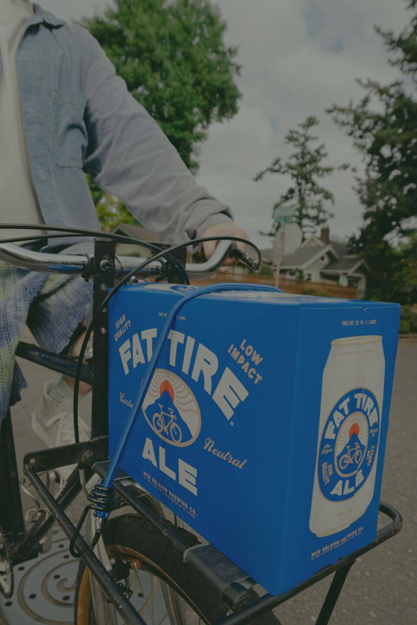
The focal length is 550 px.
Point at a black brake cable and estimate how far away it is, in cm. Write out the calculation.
Pixel: (99, 491)
Edges: (69, 549), (172, 246)
Span in pixels = sqrt((172 - 69)**2 + (549 - 246)**2) = 320 px
Real span ~ 34.1 cm
Distance = focal length * real span / span in pixels = 550 * 34.1 / 320 = 58.6 cm
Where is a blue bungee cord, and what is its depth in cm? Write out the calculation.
Pixel: (107, 487)
Edges: (70, 549), (214, 284)
Span in pixels = sqrt((214 - 70)**2 + (549 - 284)**2) = 302 px
Real span ~ 31.3 cm
Distance = focal length * real span / span in pixels = 550 * 31.3 / 302 = 57.0 cm
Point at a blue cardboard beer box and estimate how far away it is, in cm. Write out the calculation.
Pixel: (259, 420)
Edges: (139, 285), (366, 543)
Span in pixels = sqrt((366 - 139)**2 + (543 - 285)**2) = 344 px
Real span ~ 32.7 cm
Distance = focal length * real span / span in pixels = 550 * 32.7 / 344 = 52.3 cm
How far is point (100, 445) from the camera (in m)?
0.715
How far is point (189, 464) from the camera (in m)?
0.577
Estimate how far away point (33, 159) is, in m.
0.886
